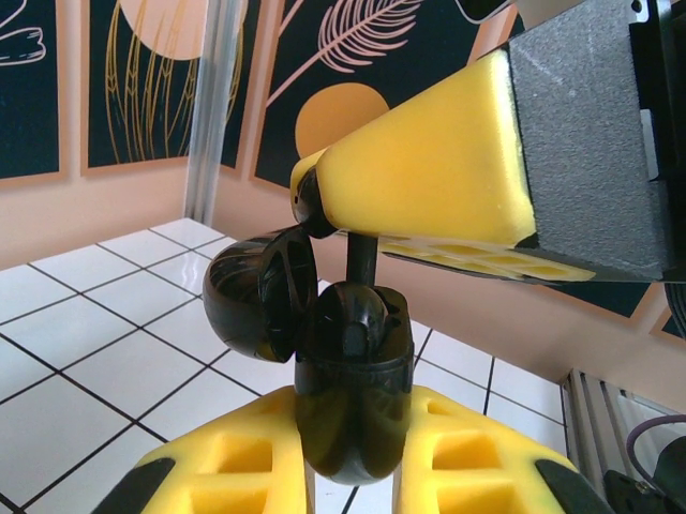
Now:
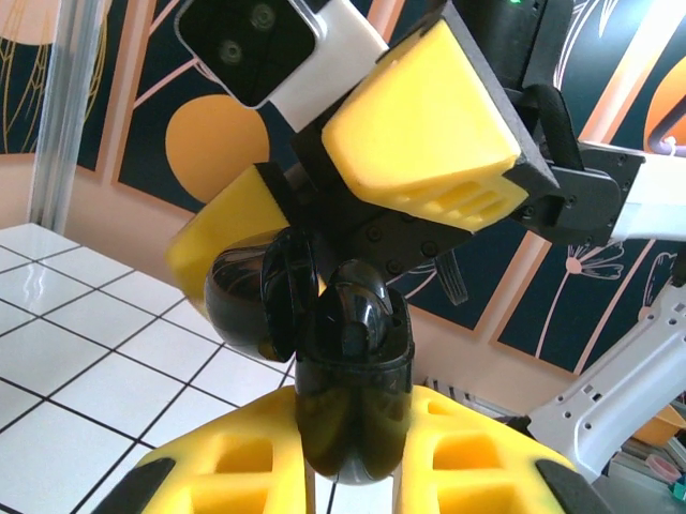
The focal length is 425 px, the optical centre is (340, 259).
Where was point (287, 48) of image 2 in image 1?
moved
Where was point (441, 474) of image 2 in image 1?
on the gripper
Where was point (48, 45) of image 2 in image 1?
[197, 59]
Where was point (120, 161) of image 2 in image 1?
[256, 157]
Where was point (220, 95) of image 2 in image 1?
[346, 84]
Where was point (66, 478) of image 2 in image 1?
hidden
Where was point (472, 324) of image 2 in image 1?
[627, 311]
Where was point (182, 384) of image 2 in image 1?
hidden
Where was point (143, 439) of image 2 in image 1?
hidden
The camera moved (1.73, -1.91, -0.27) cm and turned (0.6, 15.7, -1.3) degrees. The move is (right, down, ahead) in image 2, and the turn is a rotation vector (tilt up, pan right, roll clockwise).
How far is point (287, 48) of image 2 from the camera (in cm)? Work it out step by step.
In image 1: it moved, so can't triangulate
Estimated depth ≈ 15.2 cm
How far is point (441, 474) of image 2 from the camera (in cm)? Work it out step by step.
In image 1: it moves with the camera, so can't triangulate
Estimated depth ≈ 5.9 cm
